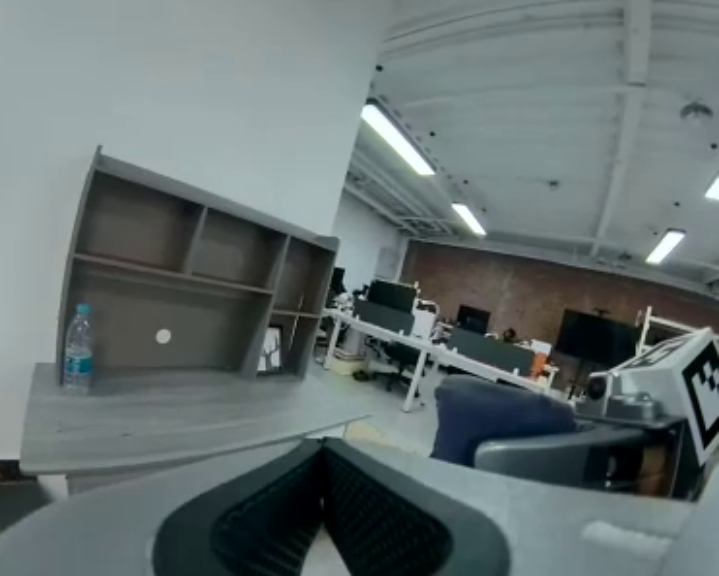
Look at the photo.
camera distance: point (146, 96) less than point (541, 204)?
a. Yes b. No
Answer:
a
Which one is closer up, point (347, 344) or point (376, 222)?
a. point (376, 222) b. point (347, 344)
Answer:
b
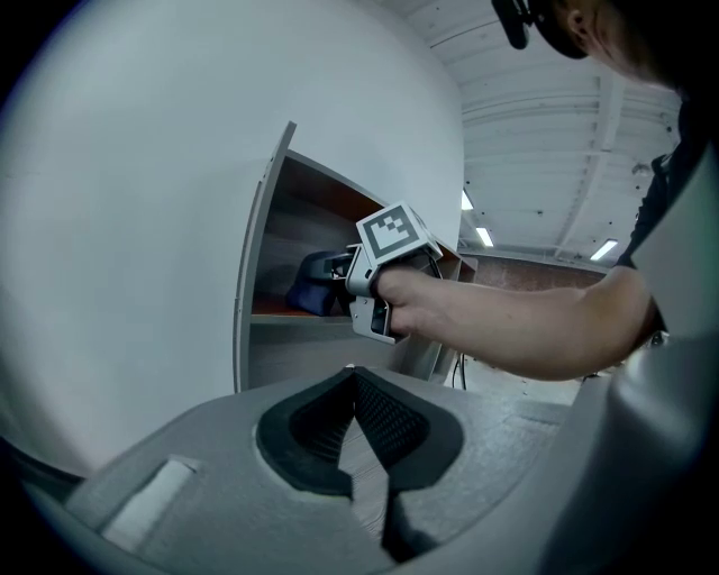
camera distance: point (316, 358) less than point (271, 371)?
a. No b. Yes
Answer:
a
Which one is closer up, point (452, 206) or point (309, 238)?
a. point (309, 238) b. point (452, 206)
Answer:
a
